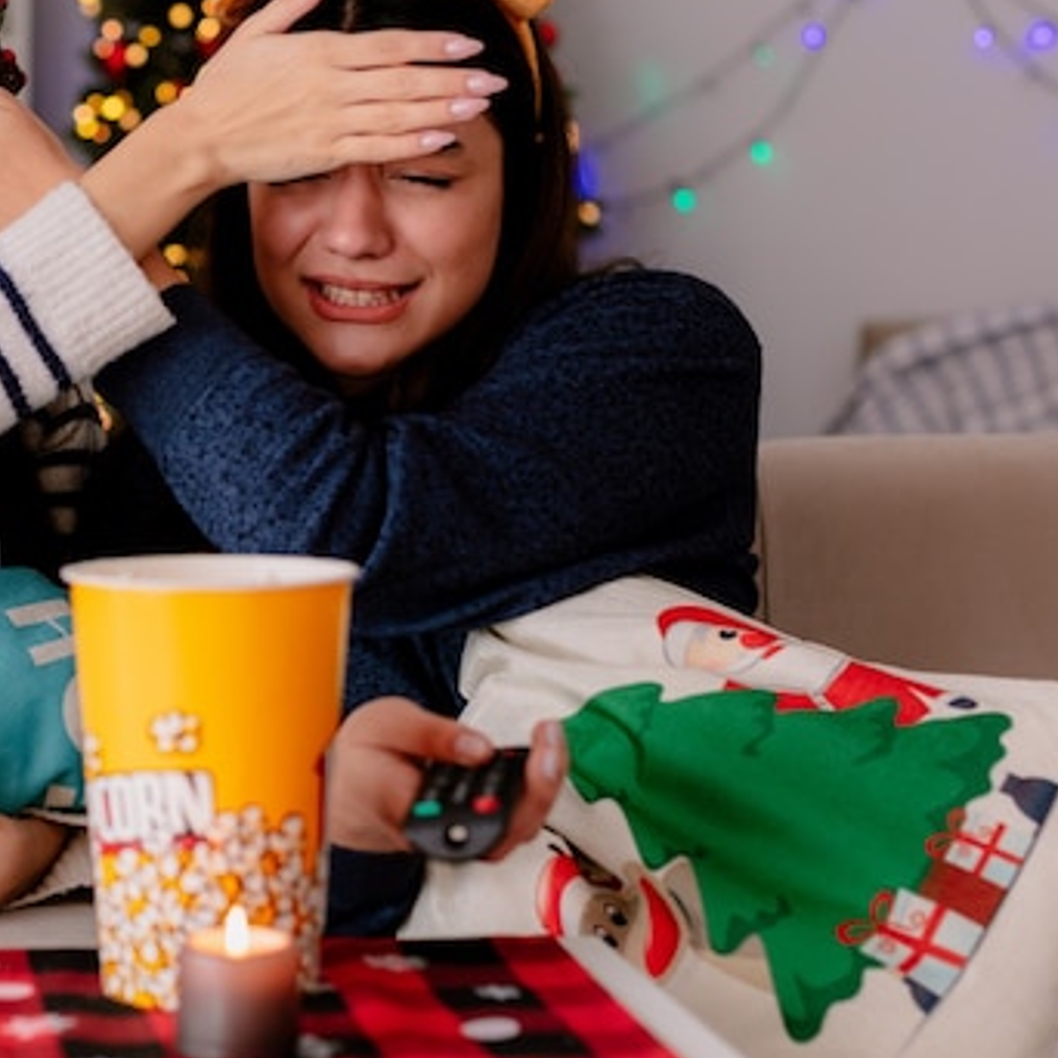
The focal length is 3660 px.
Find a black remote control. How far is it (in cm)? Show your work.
Position in the image: (465, 805)
Endpoints: (416, 846), (530, 753)
Size in the image = sqrt((530 - 416)^2 + (846 - 753)^2) = 147 px
True size: about 6.5 cm
Depth = focal length * true size / size in the image = 3660 * 6.5 / 147 = 161.8 cm
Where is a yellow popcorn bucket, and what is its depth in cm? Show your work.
Position in the image: (205, 750)
Endpoints: (171, 1006), (224, 555)
Size in the image = sqrt((224 - 171)^2 + (1006 - 555)^2) = 454 px
True size: about 19.4 cm
Depth = focal length * true size / size in the image = 3660 * 19.4 / 454 = 156.4 cm
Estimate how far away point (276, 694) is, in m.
1.557
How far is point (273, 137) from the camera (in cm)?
202.8
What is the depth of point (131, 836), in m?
1.575
